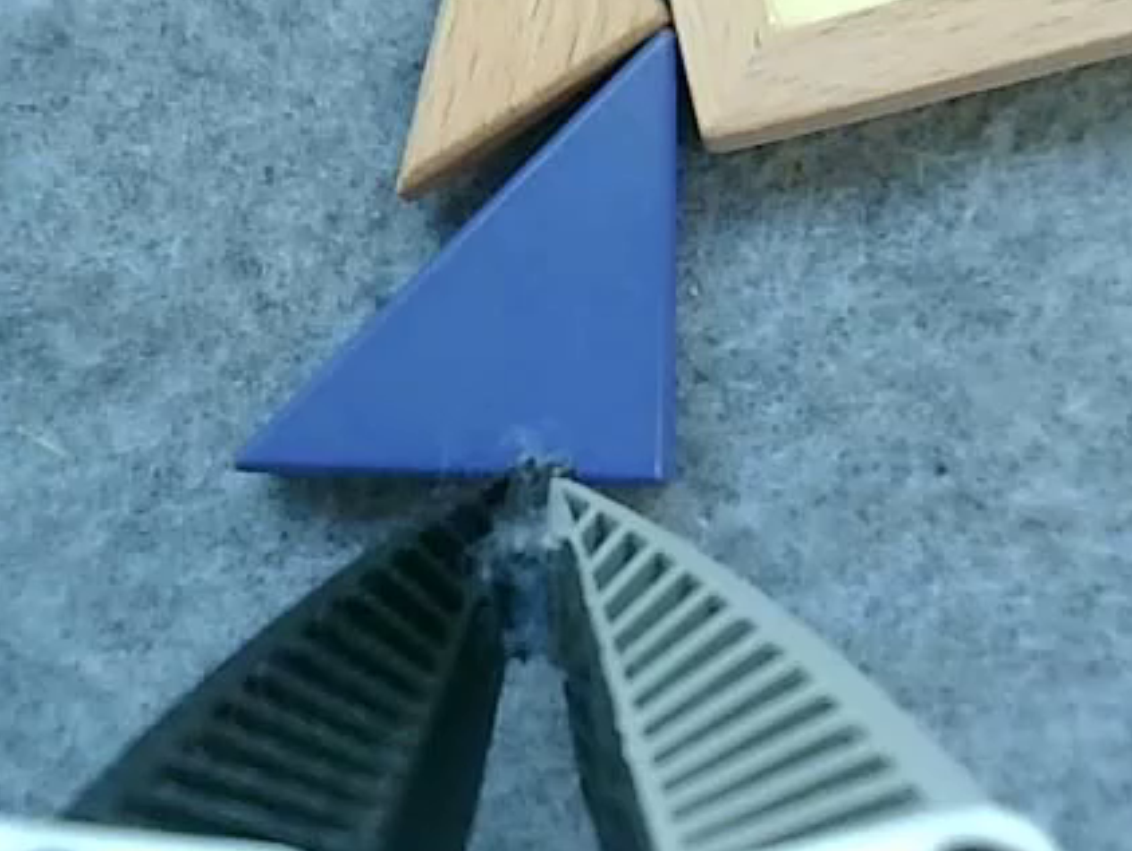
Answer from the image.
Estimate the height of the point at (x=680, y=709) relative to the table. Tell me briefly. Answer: It's 41 millimeters up.
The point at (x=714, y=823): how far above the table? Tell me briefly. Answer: Its height is 50 millimeters.
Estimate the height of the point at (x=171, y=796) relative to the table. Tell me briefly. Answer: It's 52 millimeters up.
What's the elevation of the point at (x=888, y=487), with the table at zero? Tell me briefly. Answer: It's 0 millimeters up.
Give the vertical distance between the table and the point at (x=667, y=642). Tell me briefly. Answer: Its height is 34 millimeters.
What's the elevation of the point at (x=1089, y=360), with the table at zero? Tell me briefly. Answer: Its height is 0 millimeters.
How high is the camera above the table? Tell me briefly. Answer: The camera is at 129 millimeters.
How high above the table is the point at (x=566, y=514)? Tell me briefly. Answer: It's 17 millimeters up.
